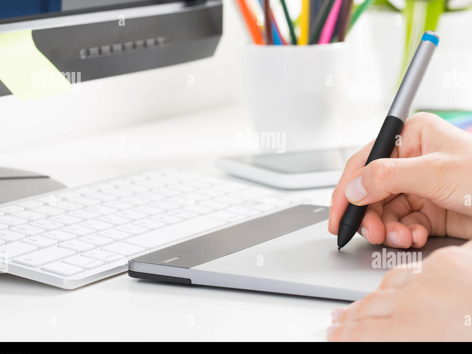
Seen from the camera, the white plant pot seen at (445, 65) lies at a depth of 112 cm.
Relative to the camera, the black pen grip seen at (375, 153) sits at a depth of 68 cm.
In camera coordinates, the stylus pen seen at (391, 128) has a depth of 68 cm.
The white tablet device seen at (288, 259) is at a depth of 62 cm.
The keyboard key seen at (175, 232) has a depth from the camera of 67 cm.
